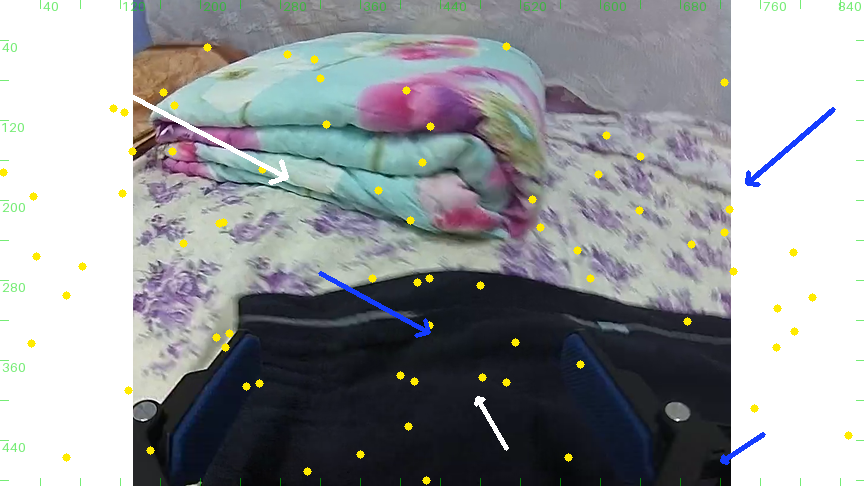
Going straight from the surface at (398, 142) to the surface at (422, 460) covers 0.23 m.
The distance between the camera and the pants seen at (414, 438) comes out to 0.15 m.
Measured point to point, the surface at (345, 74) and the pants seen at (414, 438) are 0.32 m apart.
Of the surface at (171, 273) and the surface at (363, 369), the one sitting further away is the surface at (171, 273).
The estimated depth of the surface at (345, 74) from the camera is 0.32 m.
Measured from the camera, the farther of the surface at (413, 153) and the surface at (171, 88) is the surface at (171, 88).
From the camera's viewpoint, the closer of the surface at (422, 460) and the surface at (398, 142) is the surface at (422, 460).
